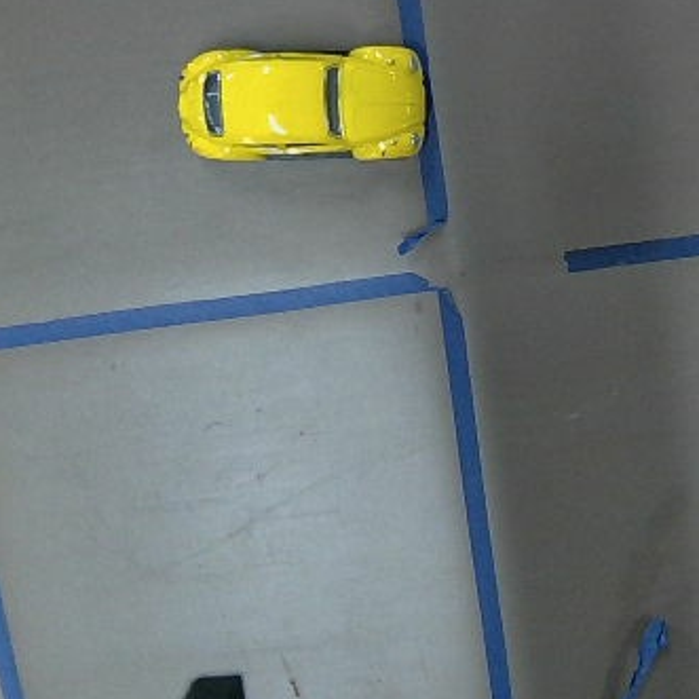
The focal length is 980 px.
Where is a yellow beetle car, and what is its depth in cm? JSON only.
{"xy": [250, 106], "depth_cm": 40.5}
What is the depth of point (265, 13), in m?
0.437
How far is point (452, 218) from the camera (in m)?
0.455
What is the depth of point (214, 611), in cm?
48.5
